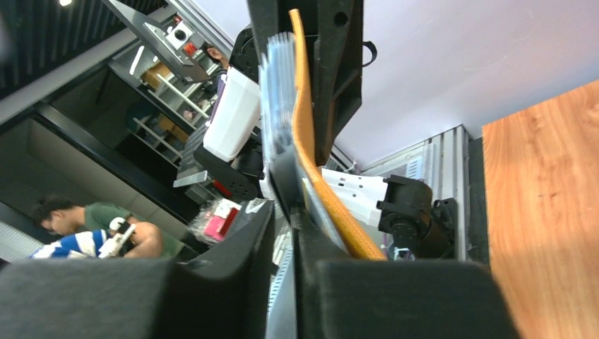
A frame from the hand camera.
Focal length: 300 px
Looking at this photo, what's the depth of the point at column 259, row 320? 9.5 cm.
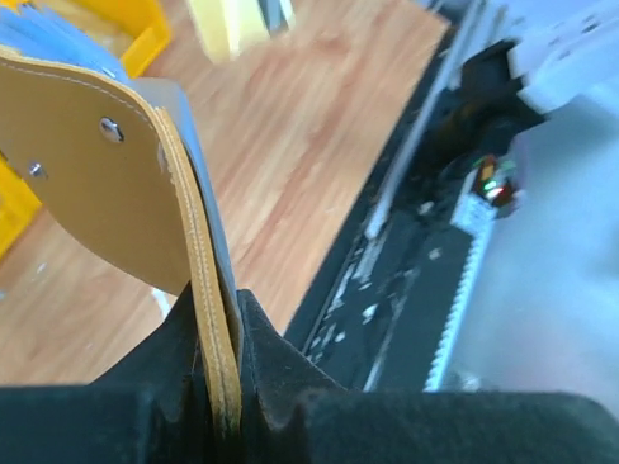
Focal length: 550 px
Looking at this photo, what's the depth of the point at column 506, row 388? 58.3 cm.
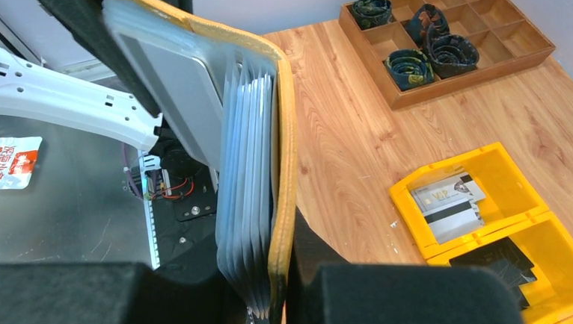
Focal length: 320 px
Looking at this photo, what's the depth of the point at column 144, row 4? 10.9 cm.
